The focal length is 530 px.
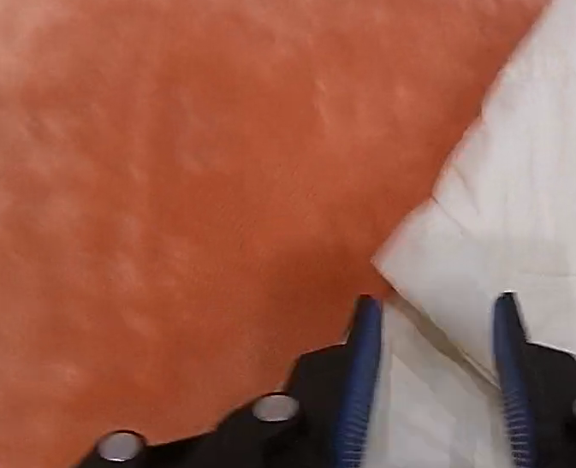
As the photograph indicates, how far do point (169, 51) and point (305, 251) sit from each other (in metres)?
0.103

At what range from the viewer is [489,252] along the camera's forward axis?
15.7 cm

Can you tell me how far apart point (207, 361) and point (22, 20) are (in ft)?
0.557

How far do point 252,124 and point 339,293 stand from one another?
0.073 m

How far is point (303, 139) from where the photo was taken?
0.655 ft

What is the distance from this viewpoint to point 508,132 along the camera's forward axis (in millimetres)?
178

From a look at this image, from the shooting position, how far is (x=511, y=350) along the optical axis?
0.095 meters

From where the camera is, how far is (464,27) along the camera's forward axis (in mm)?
254

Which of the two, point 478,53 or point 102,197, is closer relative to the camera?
point 102,197

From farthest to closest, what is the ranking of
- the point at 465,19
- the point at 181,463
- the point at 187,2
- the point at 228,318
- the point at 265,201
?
the point at 465,19, the point at 187,2, the point at 265,201, the point at 228,318, the point at 181,463

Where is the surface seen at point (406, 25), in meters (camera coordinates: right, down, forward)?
(0.057, -0.105, 0.245)

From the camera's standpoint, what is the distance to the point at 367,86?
21.9cm

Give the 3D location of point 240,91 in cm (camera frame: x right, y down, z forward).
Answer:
(-2.1, -5.6, 20.5)

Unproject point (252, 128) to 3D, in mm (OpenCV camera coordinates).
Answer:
(-14, -39, 197)

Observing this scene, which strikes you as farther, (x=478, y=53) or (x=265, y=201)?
(x=478, y=53)

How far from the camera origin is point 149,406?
0.145m

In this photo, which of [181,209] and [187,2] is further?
[187,2]

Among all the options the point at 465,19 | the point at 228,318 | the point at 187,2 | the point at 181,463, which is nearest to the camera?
the point at 181,463

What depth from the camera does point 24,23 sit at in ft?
0.666

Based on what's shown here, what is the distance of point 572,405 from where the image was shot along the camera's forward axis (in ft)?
0.245

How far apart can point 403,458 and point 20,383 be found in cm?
11.5

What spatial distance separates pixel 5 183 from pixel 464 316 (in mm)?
160

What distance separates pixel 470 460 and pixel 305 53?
175 millimetres
